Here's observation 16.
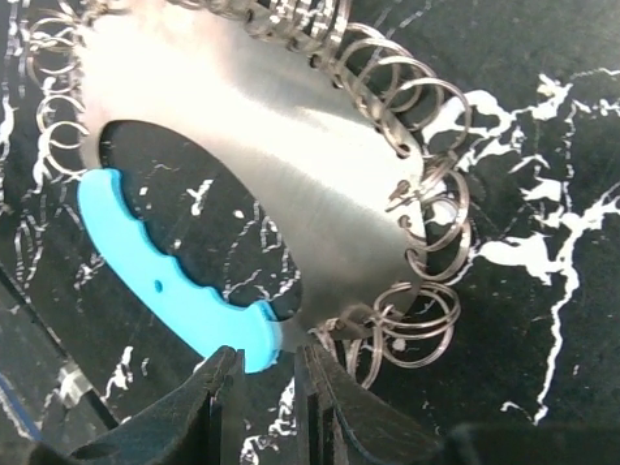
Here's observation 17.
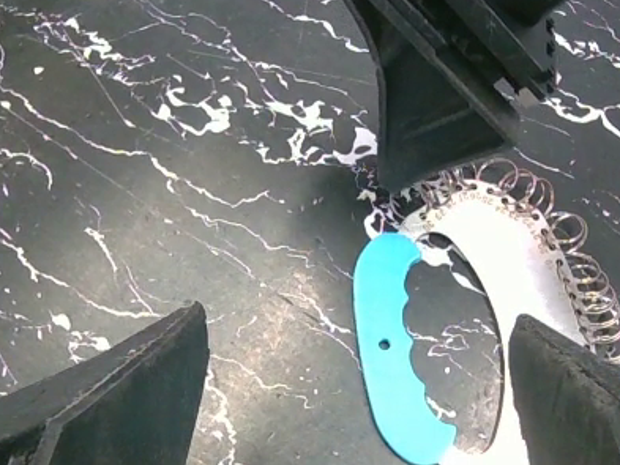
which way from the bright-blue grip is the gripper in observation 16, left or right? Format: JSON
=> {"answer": "right"}
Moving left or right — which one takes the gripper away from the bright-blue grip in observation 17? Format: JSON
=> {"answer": "left"}
